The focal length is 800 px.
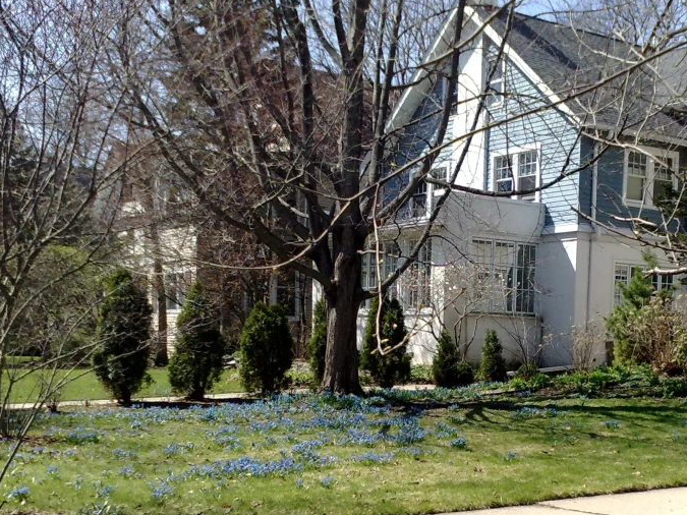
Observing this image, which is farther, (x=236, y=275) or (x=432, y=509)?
(x=236, y=275)

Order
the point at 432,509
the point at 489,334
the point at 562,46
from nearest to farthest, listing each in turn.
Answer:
the point at 432,509, the point at 489,334, the point at 562,46

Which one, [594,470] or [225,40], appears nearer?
[594,470]

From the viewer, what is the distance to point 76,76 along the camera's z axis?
625 cm

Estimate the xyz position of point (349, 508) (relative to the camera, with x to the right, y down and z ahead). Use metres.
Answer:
(0.05, 2.15, 6.86)

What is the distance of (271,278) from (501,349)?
7736 millimetres

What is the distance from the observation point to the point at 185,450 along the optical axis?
352 inches

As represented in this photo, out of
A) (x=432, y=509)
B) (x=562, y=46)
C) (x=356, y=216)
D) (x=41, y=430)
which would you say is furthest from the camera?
(x=562, y=46)

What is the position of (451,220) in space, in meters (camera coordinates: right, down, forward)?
(2.58, -0.89, 19.11)

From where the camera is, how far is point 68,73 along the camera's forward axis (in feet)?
20.8

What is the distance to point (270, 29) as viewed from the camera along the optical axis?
43.4 feet

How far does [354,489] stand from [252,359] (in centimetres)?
760

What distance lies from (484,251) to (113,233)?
1373cm

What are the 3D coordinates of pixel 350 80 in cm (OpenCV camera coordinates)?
(10, -244, 1105)

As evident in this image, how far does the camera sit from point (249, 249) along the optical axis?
20.3 meters

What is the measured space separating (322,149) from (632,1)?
608cm

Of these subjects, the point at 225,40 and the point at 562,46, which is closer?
the point at 225,40

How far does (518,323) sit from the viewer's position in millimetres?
19551

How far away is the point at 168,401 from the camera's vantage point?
1430cm

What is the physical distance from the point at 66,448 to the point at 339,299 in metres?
5.18

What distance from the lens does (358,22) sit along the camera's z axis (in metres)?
11.7

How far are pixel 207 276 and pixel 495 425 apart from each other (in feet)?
44.9

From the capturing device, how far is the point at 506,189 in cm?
2132
